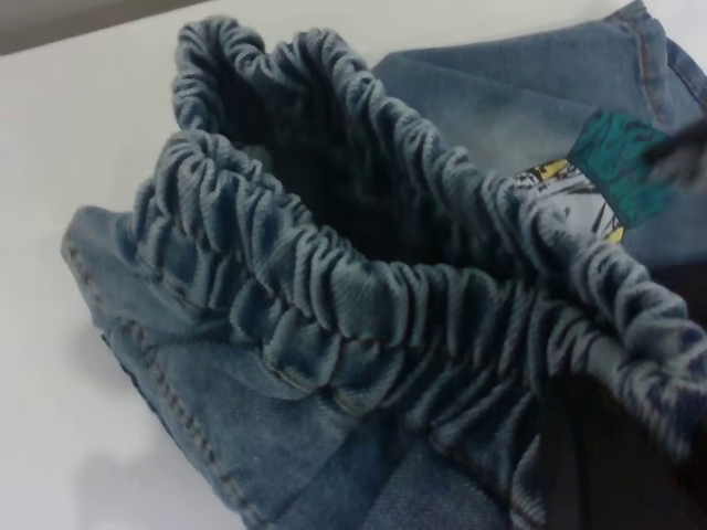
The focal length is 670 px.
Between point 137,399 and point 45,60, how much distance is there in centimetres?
16.1

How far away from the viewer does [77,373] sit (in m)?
0.283

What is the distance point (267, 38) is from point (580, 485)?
31.0 centimetres

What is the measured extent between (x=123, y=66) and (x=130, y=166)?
5.0 cm

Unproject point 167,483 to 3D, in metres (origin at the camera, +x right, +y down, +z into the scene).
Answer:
(-0.080, 0.087, 0.282)

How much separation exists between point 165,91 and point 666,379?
28.1 centimetres

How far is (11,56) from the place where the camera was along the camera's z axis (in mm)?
310

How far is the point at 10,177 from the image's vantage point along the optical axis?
0.297 metres

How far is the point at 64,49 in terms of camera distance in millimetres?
317

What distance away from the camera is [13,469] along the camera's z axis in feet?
0.882

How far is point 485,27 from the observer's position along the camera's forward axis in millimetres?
381

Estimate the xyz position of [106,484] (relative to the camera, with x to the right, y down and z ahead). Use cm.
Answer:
(-10.3, 8.6, 27.6)

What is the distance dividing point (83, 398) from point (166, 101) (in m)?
0.143

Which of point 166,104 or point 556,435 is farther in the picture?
point 166,104

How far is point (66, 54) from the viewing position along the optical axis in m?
0.316

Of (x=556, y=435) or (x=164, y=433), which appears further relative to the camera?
(x=164, y=433)

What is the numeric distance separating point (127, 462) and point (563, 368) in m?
0.214

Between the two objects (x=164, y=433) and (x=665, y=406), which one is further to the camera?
(x=164, y=433)

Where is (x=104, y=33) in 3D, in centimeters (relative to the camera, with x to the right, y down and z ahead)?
(-12.2, -11.4, 32.4)

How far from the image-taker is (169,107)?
0.325m

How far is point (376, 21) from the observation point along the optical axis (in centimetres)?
36.5
